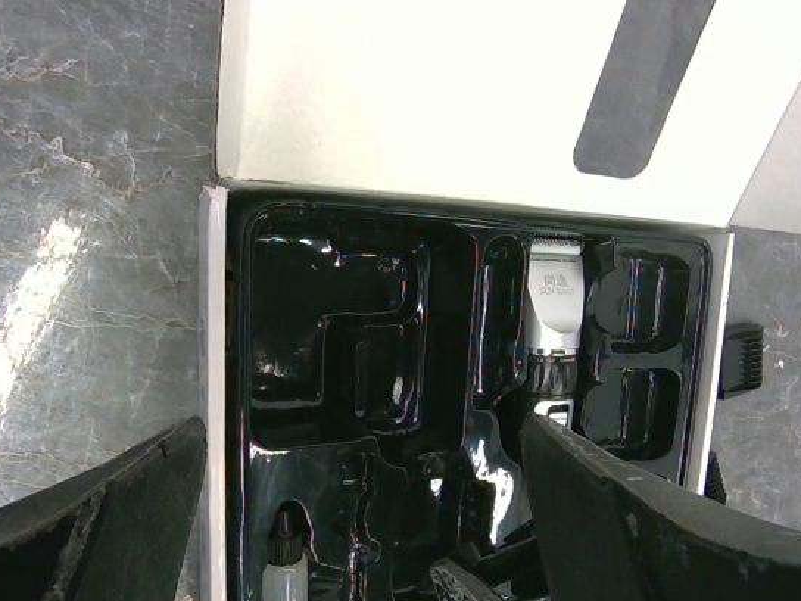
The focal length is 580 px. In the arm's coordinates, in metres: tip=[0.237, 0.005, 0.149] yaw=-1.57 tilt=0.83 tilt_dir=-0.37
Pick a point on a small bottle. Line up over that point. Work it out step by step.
Small bottle: at (287, 567)
Going straight down, the gripper lands at: (260, 364)
Gap right in the picture ≈ 0.002 m
Gap up in the picture ≈ -0.083 m
Picture right, in the arm's axes = (cos(yaw), sin(yaw)) = (cos(-1.57), sin(-1.57)) = (0.001, -1.000)
Picture up, in the arm's axes = (-sin(yaw), cos(yaw)) = (1.000, 0.001)
Move = gap right * picture right + gap up * picture up = 0.002 * (0.001, -1.000) + (-0.083) * (1.000, 0.001) = (-0.083, -0.002) m
New position = tip + move = (0.237, 0.005) + (-0.083, -0.002) = (0.154, 0.003) m
Length of the move = sqrt((-0.083)^2 + (-0.002)^2) = 0.083 m
Lined up before moving (within 0.02 m)? 0.083 >= 0.02, so no
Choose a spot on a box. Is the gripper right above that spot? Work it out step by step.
Box: at (435, 103)
Going straight down, the gripper lands at: (260, 364)
Gap right in the picture ≈ 0.053 m
Gap up in the picture ≈ 0.102 m
Picture right, in the arm's axes = (cos(yaw), sin(yaw)) = (cos(-1.57), sin(-1.57)) = (0.001, -1.000)
Picture up, in the arm's axes = (-sin(yaw), cos(yaw)) = (1.000, 0.001)
Move = gap right * picture right + gap up * picture up = 0.053 * (0.001, -1.000) + 0.102 * (1.000, 0.001) = (0.102, -0.053) m
New position = tip + move = (0.237, 0.005) + (0.102, -0.053) = (0.339, -0.048) m
Length of the move = sqrt(0.102^2 + (-0.053)^2) = 0.115 m
Lined up (within 0.02 m)? 0.115 >= 0.02, so no
